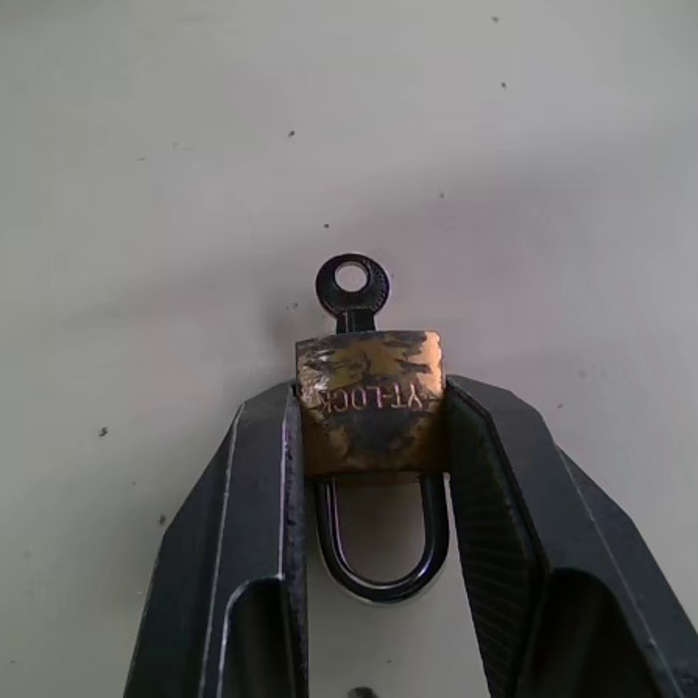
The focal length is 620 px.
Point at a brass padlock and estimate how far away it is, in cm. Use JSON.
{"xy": [370, 382], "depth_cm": 9.3}
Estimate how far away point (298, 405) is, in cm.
9.2
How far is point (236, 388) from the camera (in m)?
0.11
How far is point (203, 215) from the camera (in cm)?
12.4
